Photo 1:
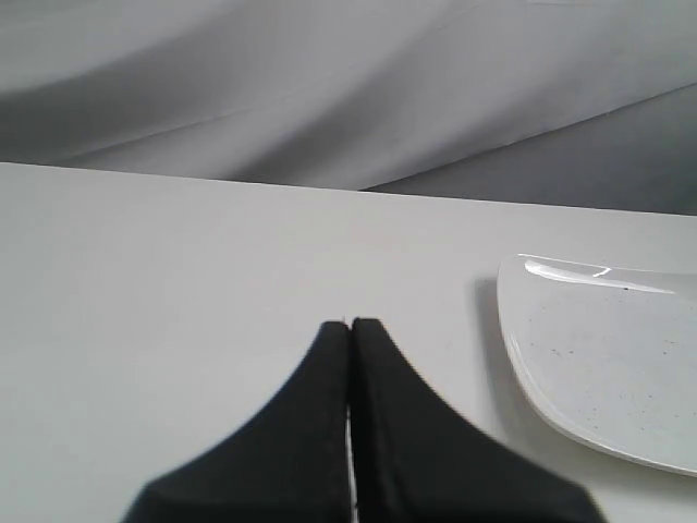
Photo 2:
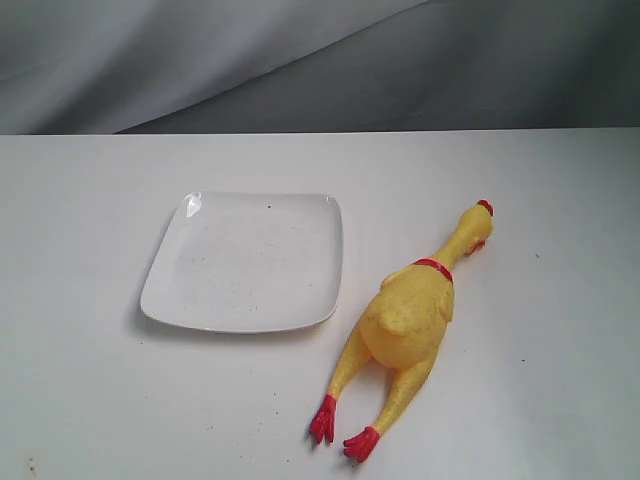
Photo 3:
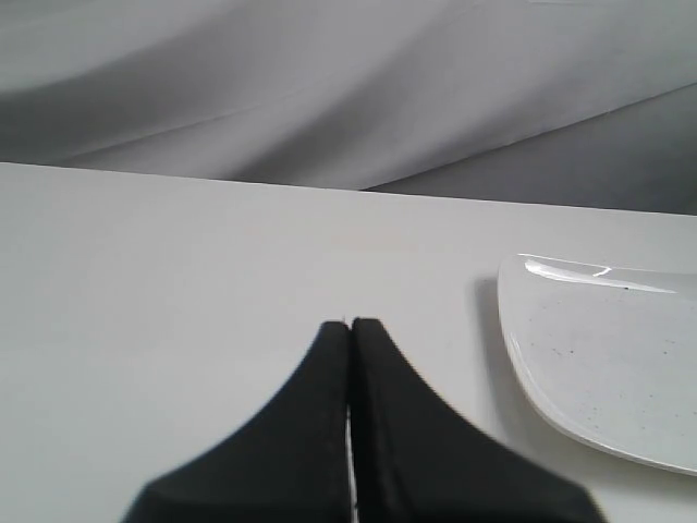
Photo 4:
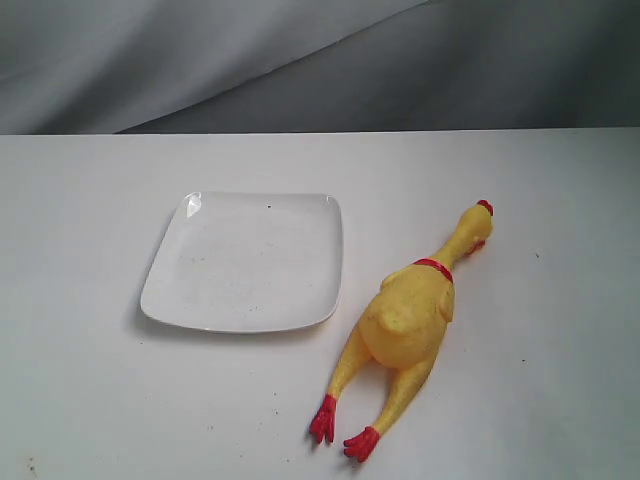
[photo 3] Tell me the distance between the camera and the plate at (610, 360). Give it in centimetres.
Around 39.8 cm
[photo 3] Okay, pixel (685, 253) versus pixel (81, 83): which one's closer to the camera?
Pixel (685, 253)
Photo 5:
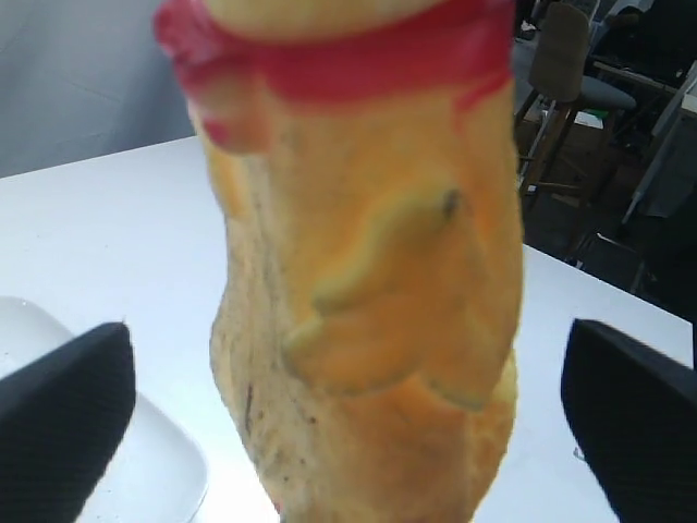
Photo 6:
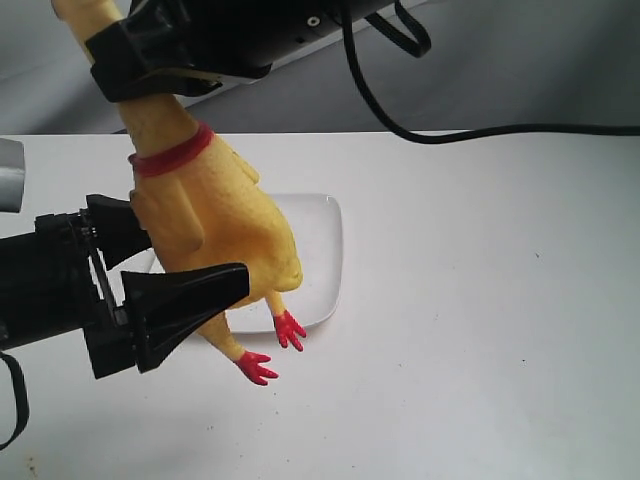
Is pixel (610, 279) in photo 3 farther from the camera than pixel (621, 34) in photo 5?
No
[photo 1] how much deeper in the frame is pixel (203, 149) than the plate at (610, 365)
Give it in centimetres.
Around 36.3 cm
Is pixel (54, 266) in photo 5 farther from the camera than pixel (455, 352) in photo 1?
Yes
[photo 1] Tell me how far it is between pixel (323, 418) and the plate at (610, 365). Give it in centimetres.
Around 38.0 cm
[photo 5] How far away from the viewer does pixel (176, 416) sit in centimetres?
Around 37.2 cm
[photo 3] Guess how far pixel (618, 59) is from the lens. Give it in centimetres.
Around 73.5 cm
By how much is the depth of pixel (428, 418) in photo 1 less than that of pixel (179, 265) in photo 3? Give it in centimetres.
40.3 cm
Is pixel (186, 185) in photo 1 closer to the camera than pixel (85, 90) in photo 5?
Yes
